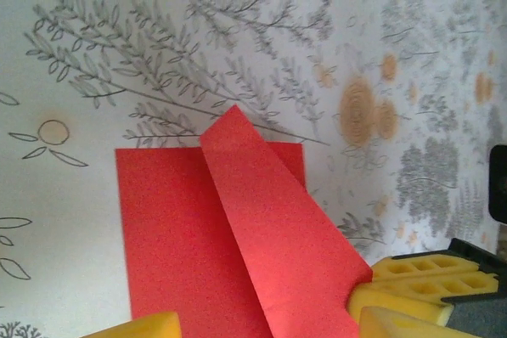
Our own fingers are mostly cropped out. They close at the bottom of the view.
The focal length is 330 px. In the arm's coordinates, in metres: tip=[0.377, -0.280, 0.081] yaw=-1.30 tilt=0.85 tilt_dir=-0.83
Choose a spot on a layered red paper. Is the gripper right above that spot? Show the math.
Layered red paper: pixel (206, 256)
Where the gripper would land: (163, 277)
Gap right in the picture ≈ 0.022 m
Gap up in the picture ≈ 0.004 m
Picture right, in the arm's axes = (cos(yaw), sin(yaw)) = (cos(-1.30), sin(-1.30)) = (0.267, -0.964)
Picture up, in the arm's axes = (-sin(yaw), cos(yaw)) = (0.964, 0.267)
Move = gap right × picture right + gap up × picture up = 0.022 × (0.267, -0.964) + 0.004 × (0.964, 0.267) = (0.010, -0.020) m
New position = tip + move = (0.377, -0.280) + (0.010, -0.020) = (0.387, -0.300) m
Distance to move = √(0.010² + (-0.020)²) = 0.022 m
Lined up (within 0.02 m)? 0.022 ≥ 0.02, so no
